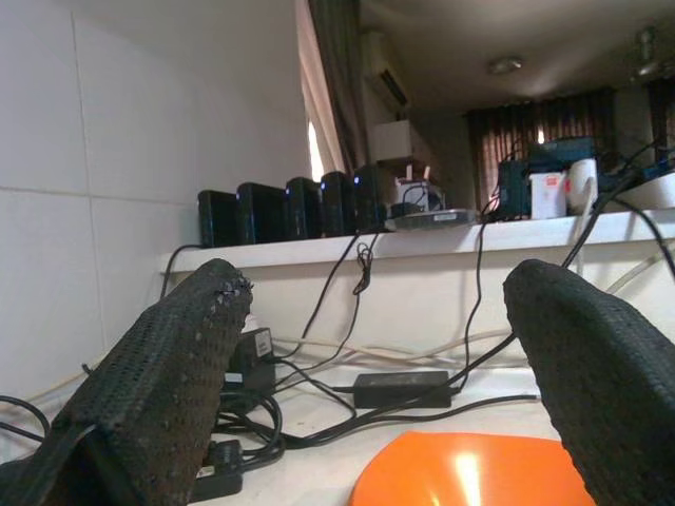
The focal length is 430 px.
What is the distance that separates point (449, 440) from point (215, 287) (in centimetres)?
33.8

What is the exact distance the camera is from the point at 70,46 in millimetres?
640

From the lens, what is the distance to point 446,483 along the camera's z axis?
0.34 m

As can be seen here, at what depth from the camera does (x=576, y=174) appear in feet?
1.81

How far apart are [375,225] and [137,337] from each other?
60.8 centimetres

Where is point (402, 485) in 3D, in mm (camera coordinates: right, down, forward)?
(48, 183, 331)

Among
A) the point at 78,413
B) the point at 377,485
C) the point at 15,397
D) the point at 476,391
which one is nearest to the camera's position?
the point at 78,413

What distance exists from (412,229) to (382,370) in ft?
0.73

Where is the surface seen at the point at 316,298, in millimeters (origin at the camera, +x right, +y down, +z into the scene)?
(-40, 77, 698)

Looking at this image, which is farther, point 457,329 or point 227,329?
point 457,329

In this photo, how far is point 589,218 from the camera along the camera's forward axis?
0.52 m

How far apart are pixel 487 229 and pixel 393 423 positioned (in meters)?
0.28

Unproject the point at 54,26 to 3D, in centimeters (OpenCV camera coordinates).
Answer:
(-42.2, -33.2, 62.1)

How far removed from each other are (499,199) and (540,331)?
58.6 cm

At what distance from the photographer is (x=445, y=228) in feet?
1.94

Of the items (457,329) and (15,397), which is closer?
(15,397)

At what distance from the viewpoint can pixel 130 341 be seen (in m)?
0.07

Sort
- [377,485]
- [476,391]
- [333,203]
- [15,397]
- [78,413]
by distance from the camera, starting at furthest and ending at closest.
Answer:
[333,203] > [476,391] > [15,397] > [377,485] > [78,413]

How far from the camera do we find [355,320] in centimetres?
67.4

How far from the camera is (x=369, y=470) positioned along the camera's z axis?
0.33 metres

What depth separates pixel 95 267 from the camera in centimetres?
65.1

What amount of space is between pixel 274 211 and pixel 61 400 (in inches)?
17.09

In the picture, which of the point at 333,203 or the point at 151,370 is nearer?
the point at 151,370
